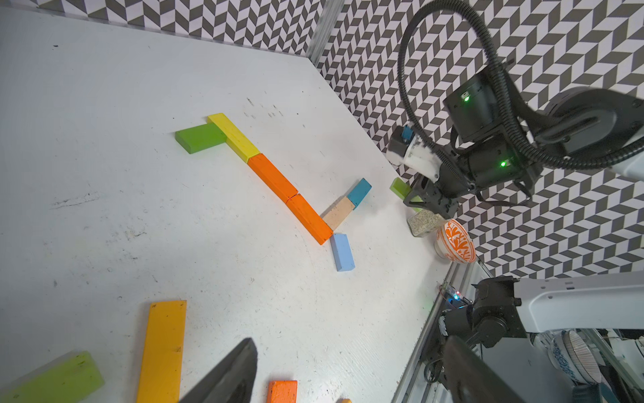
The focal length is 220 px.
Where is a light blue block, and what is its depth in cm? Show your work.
Location: (345, 265)
Edges: (337, 234), (346, 270)
Apparent span = √((346 - 337)² + (270 - 234)²) = 37 px
Actual span ≈ 6.2 cm
Depth = focal length × actual span / apparent span = 220 × 6.2 / 37 = 36.9 cm
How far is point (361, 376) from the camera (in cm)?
31.2
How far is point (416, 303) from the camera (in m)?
0.441
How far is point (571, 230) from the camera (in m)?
0.534
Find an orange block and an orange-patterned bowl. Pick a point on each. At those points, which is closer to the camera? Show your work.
Orange block: pixel (260, 164), depth ≈ 37.8 cm
Orange-patterned bowl: pixel (450, 245), depth ≈ 51.1 cm
Depths: 37.8 < 51.1
Closer to the camera: orange block
